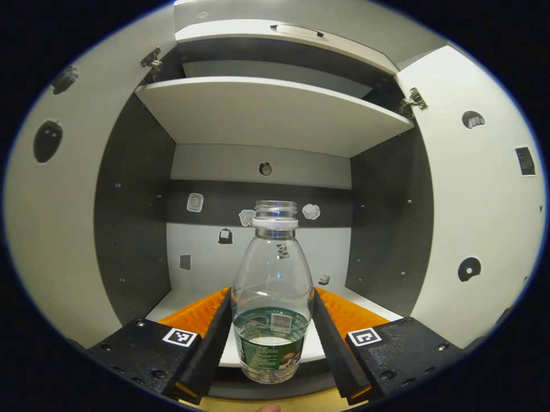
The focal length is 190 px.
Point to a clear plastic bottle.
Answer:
(272, 297)

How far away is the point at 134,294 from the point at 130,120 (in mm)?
315

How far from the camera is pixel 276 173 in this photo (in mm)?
450

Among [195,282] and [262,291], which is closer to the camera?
[262,291]

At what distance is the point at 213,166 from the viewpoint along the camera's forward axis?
417 millimetres

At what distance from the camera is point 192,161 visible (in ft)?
1.33

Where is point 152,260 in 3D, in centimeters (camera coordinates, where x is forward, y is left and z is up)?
(30.0, 25.1, -12.5)

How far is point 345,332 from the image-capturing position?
0.07 metres

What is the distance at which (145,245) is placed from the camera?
0.27 metres

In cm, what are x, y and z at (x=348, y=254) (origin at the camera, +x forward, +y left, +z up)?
(47.7, -20.9, -15.8)

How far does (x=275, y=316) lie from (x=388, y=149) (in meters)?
0.42

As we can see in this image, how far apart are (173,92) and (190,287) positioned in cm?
47.0

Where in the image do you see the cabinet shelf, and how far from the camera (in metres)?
(176, 298), 0.338 metres

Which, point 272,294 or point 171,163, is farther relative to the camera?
point 171,163

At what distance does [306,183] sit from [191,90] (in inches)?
14.13

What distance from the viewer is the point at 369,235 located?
1.316ft

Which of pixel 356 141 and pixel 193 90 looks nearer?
pixel 193 90

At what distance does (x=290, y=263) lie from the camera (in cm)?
12.0

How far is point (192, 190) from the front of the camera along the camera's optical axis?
0.40 metres
